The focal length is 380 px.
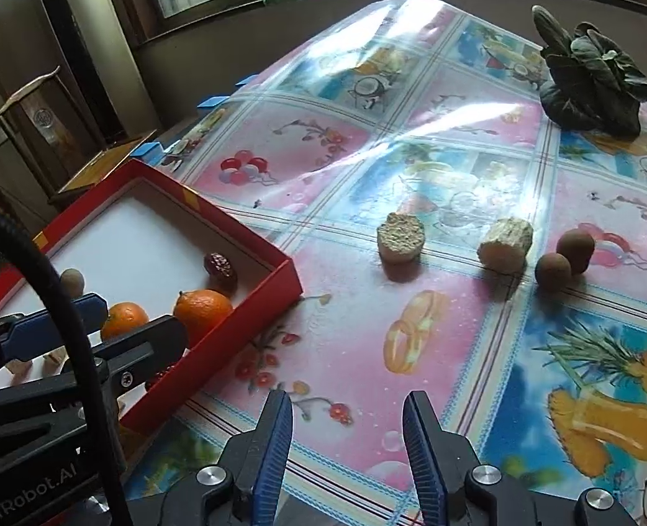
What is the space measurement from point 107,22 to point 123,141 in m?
0.648

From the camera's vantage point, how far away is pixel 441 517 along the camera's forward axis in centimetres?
6.3

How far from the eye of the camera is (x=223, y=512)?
0.215ft

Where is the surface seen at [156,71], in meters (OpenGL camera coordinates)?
(-0.875, 1.022, -1.697)

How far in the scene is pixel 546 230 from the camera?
218 millimetres

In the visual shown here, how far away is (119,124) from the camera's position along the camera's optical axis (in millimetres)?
1613

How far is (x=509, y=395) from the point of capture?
15.3cm

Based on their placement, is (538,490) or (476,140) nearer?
(538,490)

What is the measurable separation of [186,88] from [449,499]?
6.615 ft

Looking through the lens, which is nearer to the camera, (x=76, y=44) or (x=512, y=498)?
(x=512, y=498)

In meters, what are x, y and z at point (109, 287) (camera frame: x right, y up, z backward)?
(-0.165, -0.014, -0.262)

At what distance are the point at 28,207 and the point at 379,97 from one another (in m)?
1.938

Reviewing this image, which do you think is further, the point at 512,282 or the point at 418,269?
the point at 418,269

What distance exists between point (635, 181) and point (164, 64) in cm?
200.4

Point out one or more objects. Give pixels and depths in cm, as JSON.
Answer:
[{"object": "pale chunk", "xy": [508, 241], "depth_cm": 18.7}, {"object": "dark leafy plant", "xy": [590, 80], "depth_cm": 28.7}, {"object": "round pale slice", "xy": [402, 238], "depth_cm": 22.1}]

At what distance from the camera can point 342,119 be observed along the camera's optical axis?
357 mm

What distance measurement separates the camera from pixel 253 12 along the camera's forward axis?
1283 millimetres

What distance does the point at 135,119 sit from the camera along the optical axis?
1.674m
